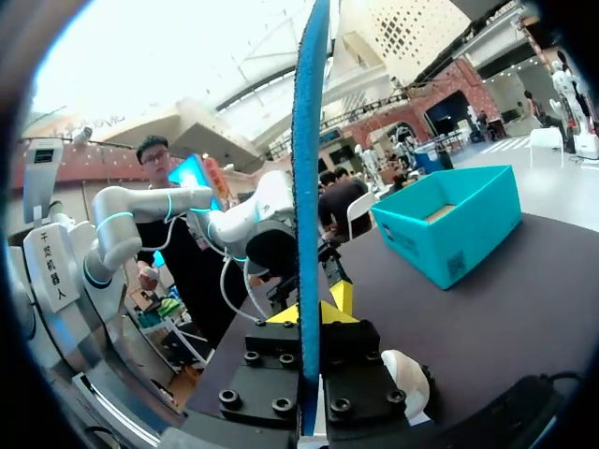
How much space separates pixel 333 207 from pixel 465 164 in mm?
3899

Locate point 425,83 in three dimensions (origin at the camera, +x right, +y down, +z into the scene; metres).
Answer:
(3.712, -4.860, 4.375)

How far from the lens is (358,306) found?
417 mm

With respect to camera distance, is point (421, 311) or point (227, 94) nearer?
point (421, 311)

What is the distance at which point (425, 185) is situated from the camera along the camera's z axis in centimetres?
60.5

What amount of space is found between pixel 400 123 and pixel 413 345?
748.8 centimetres

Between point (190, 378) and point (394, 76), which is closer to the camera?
point (190, 378)

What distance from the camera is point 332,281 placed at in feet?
0.76

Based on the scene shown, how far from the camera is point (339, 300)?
0.686ft

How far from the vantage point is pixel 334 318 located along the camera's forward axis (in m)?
0.09

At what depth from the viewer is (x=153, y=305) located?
56.30 inches

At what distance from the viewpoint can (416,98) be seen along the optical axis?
498.7 centimetres

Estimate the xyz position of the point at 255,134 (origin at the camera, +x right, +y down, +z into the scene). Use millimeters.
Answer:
(-2364, -3880, 7061)

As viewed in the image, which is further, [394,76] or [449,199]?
[394,76]

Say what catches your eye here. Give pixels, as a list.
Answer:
- insole (307, 167)

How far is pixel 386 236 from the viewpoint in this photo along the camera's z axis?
588 millimetres

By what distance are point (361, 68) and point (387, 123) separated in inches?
95.68

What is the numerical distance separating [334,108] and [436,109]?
3.95 m
